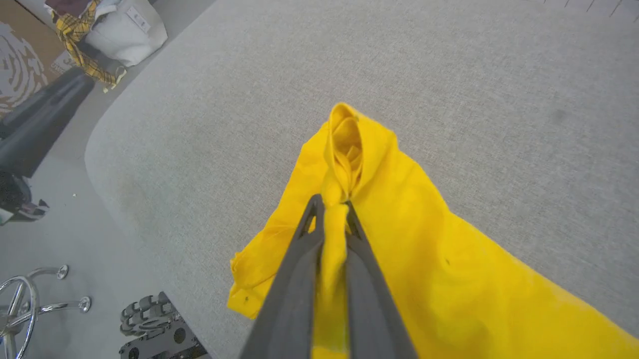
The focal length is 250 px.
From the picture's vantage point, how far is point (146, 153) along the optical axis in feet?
1.051

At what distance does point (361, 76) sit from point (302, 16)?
0.158m

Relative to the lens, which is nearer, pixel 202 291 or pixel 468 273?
pixel 468 273

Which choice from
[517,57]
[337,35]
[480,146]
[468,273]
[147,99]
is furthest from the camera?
[147,99]

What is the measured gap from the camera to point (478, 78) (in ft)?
0.713

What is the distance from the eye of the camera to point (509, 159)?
182 millimetres

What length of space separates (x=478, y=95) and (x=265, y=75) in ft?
0.747

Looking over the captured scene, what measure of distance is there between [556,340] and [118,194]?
43.7 centimetres

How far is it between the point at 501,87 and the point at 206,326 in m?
0.328

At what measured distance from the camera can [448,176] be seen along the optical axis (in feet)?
0.620

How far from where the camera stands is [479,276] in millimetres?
138

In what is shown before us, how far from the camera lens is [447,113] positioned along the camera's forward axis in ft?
0.690

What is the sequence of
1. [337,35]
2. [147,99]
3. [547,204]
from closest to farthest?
[547,204]
[337,35]
[147,99]

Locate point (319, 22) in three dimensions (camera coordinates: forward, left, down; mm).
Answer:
(317, 0, -204)

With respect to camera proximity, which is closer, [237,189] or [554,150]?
[554,150]

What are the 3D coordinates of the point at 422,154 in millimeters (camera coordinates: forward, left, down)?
(201, -84, -20)

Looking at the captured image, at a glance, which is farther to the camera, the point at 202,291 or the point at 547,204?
the point at 202,291

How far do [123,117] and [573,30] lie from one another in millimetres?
575

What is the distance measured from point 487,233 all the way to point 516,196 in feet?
0.114

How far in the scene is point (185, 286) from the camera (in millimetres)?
229

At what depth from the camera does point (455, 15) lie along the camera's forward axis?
264mm

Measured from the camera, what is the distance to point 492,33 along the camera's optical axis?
238 mm

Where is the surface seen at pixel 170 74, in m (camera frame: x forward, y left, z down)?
(0.376, 0.230, -0.163)
